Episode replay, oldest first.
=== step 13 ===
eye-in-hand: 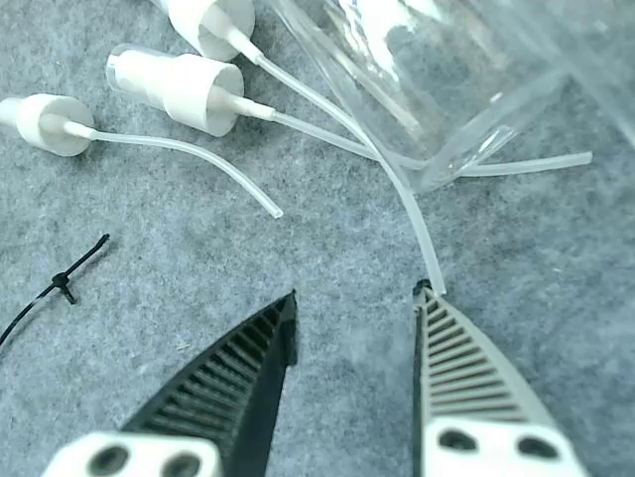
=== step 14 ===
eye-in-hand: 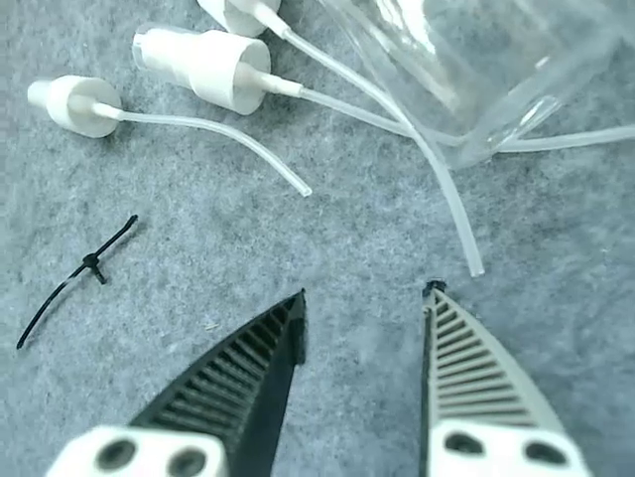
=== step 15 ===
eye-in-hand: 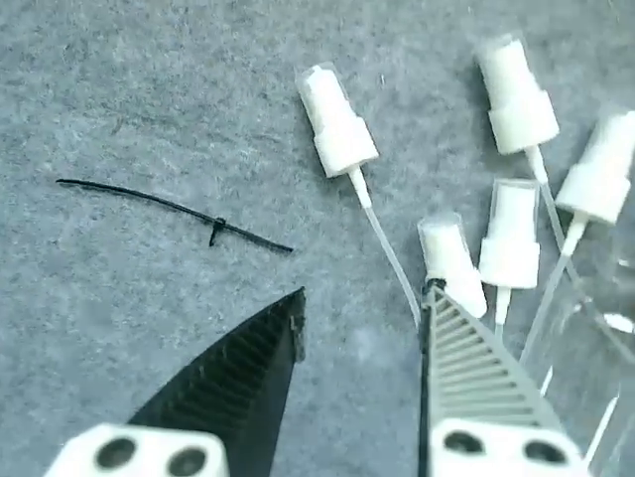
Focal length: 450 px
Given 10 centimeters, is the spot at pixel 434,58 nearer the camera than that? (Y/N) N
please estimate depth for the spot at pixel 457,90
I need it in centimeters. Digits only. 18.7
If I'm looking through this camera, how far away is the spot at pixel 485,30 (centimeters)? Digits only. 18.3
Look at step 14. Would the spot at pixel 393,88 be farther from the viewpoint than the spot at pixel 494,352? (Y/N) Y
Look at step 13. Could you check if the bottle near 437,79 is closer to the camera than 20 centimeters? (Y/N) Y
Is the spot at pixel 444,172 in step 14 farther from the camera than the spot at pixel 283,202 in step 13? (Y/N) N
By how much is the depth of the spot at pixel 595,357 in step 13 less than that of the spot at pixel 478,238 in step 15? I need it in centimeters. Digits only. 8.5
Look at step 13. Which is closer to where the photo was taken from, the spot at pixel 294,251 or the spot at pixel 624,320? spot at pixel 624,320
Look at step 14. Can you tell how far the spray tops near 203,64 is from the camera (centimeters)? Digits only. 13.3
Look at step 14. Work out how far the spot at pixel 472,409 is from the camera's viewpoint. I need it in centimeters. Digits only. 8.3
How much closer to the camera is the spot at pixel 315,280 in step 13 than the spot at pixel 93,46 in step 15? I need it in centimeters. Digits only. 5.4
